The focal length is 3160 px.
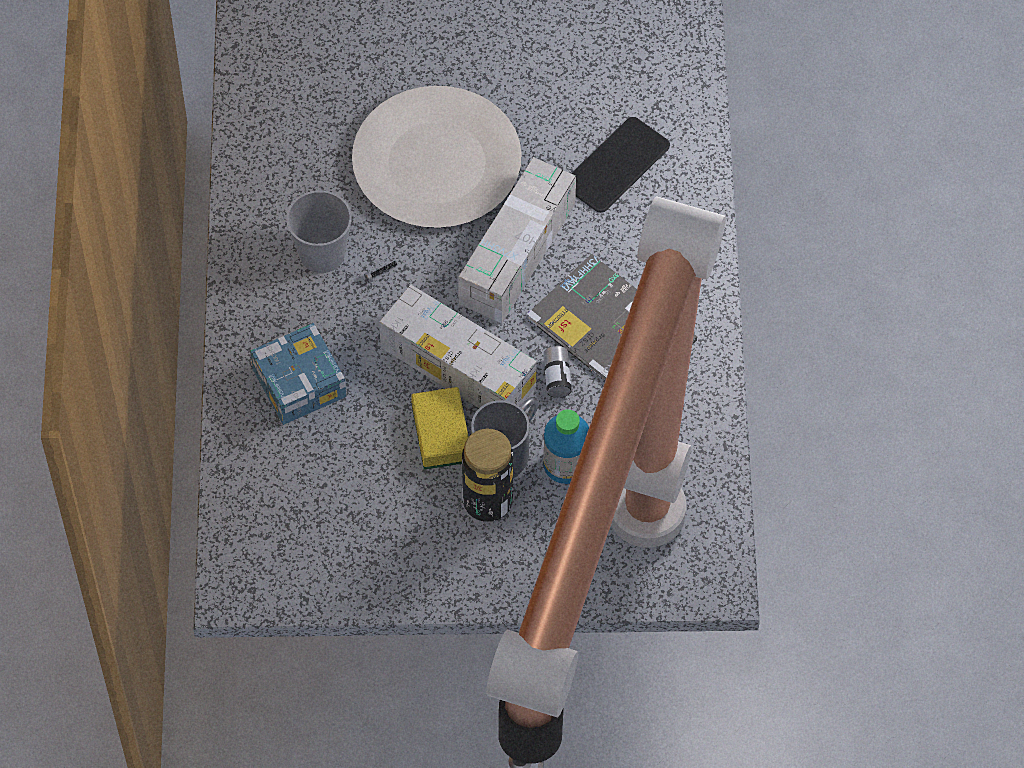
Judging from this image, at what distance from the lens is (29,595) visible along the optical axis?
15.819 feet

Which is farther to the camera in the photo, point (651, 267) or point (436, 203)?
point (436, 203)

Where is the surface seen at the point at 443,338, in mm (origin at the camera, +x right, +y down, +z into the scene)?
(-91, -60, 4179)

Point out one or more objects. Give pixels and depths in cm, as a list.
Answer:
- bottle [563, 445]: 407.5 cm
- sponge [440, 427]: 415.4 cm

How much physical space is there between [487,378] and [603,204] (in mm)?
354

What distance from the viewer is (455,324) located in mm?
4190

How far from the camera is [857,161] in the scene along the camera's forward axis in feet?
17.114

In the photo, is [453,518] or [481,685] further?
[481,685]

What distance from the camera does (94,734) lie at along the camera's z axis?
185.44 inches

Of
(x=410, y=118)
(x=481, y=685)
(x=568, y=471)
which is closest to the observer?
(x=568, y=471)

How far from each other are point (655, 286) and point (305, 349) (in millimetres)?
751

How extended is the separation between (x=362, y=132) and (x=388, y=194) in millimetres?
104

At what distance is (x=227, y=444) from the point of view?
4180mm

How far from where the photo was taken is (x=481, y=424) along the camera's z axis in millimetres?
4152

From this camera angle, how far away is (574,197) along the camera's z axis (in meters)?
4.346

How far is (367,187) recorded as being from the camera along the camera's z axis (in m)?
4.357

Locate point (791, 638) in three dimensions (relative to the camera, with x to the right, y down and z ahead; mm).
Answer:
(424, 386, 4793)

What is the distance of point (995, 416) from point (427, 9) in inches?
45.44
